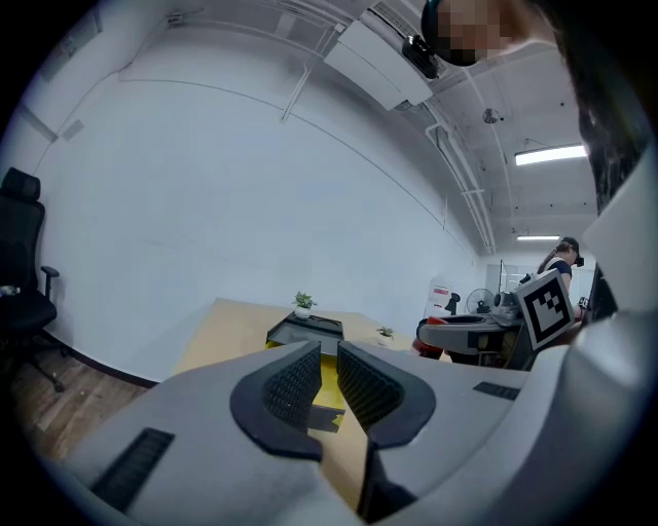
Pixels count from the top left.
Q1. I'm trying to tell which is farther from the camera, pixel (239, 339) or pixel (463, 274).
a: pixel (239, 339)
b: pixel (463, 274)
A1. b: pixel (463, 274)

Q2. What's the z-distance of pixel (427, 178) from the camera?
a: 0.52 m
b: 1.00 m
c: 3.75 m
d: 1.94 m
A2. d: 1.94 m

Q3. how far apart pixel (291, 188) and pixel (463, 274)
a: 3.97 m
b: 7.63 m
c: 2.07 m
A3. a: 3.97 m

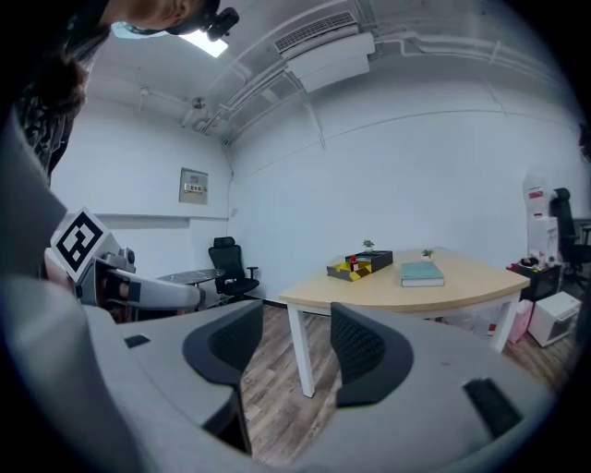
Q4. I'm trying to tell which is farther from the camera, pixel (253, 248) or pixel (335, 131).
a: pixel (335, 131)
b: pixel (253, 248)
A4. b: pixel (253, 248)

Q5. What's the z-distance of pixel (293, 355) from the camera?
a: 1.00 m
b: 0.57 m
c: 1.76 m
d: 3.10 m
A5. a: 1.00 m

Q6. how far apart pixel (293, 355) and pixel (367, 194)
a: 1.70 m
b: 3.55 m
c: 2.45 m
A6. a: 1.70 m

